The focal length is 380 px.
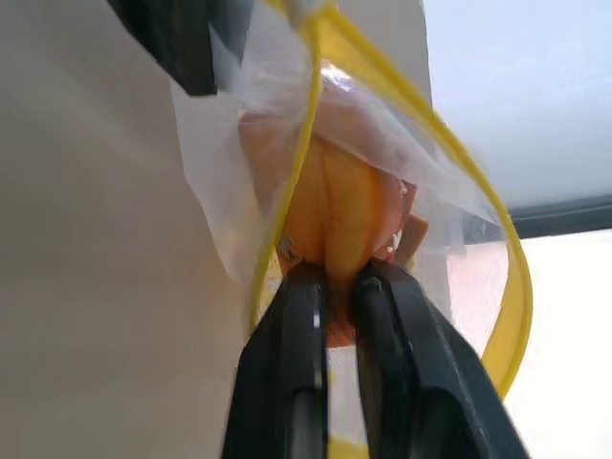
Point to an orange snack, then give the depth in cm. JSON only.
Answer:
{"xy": [335, 211], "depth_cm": 8.3}

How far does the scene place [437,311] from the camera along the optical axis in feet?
0.236

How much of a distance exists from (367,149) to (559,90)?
0.847 metres

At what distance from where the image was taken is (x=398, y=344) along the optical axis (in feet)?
0.212

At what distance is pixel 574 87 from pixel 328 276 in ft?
2.839

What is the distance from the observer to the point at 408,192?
92 millimetres

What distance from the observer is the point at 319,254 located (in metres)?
0.086

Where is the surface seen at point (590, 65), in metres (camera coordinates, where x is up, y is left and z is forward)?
(0.302, -0.537, 0.698)

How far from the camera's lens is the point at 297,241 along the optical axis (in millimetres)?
88

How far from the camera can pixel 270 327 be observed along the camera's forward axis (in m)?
0.068

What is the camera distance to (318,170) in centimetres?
8.4

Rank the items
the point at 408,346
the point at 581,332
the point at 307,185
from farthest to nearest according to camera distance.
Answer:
the point at 581,332, the point at 307,185, the point at 408,346

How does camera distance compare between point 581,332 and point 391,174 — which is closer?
point 391,174

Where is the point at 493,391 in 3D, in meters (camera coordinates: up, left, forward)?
(-0.026, -0.031, 0.060)

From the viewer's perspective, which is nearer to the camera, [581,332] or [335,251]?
[335,251]

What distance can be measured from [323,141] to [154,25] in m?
0.040

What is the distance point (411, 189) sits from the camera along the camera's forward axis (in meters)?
0.094
